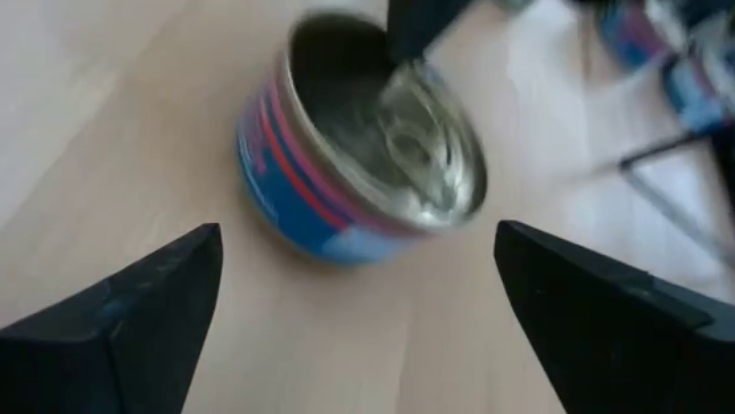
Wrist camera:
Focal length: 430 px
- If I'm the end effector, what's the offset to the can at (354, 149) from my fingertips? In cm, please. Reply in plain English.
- 0.3 cm right, 1.6 cm up and 3.4 cm forward.
